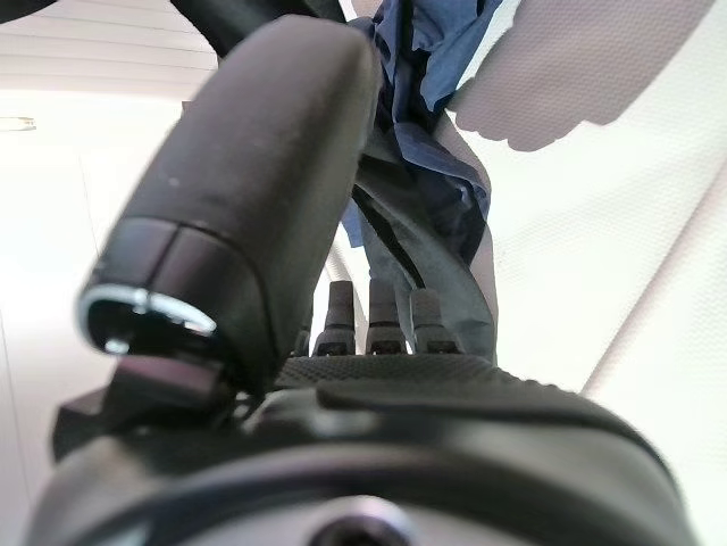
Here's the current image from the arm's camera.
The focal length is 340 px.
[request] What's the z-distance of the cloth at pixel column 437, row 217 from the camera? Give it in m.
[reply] 0.314 meters
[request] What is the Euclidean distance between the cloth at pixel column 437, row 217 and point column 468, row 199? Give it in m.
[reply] 0.031 meters
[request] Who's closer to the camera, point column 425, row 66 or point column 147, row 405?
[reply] Point column 147, row 405
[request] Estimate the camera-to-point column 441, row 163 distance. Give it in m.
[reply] 0.311 meters
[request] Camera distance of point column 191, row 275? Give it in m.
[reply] 0.051 meters
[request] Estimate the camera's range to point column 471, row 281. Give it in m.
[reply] 0.310 meters
